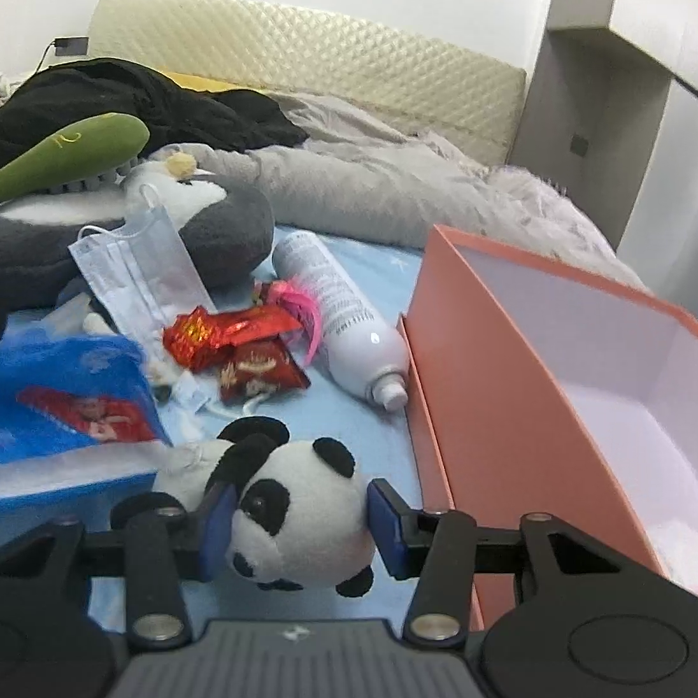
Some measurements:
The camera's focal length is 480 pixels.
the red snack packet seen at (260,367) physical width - 5.4 centimetres
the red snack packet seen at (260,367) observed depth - 32.2 centimetres
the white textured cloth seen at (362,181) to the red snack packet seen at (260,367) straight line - 40.1 centimetres
